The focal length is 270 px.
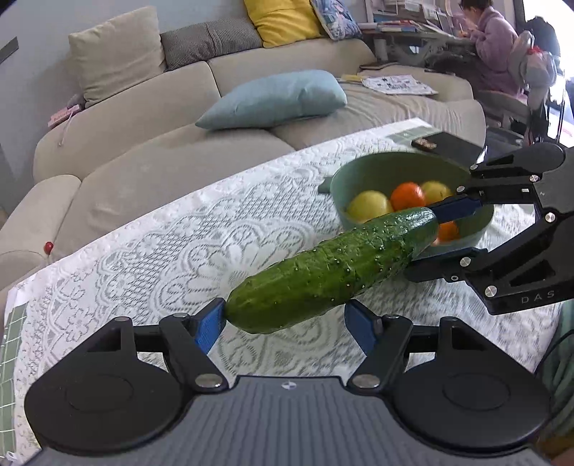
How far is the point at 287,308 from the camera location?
13.5 centimetres

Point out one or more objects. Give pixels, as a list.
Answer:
- white lace tablecloth [161,258]

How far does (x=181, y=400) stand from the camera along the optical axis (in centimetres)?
4.8

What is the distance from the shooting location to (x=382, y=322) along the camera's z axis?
0.342 ft

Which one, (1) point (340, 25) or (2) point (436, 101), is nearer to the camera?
(2) point (436, 101)

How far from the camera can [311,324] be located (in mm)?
259

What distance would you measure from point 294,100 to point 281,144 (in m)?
0.15

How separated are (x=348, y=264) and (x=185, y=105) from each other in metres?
1.17

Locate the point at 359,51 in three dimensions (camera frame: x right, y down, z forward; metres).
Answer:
(0.419, -1.105, 1.250)

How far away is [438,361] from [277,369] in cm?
19.6

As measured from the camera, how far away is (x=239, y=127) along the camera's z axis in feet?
2.50

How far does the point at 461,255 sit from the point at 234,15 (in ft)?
5.02

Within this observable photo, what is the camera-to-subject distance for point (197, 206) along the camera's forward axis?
1.537 feet

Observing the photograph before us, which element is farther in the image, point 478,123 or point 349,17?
point 349,17

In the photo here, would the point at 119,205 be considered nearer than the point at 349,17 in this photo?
Yes

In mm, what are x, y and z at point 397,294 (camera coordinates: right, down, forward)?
(117, 59, 267)

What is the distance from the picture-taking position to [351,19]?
3.731 feet

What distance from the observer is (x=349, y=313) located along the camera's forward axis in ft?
0.44
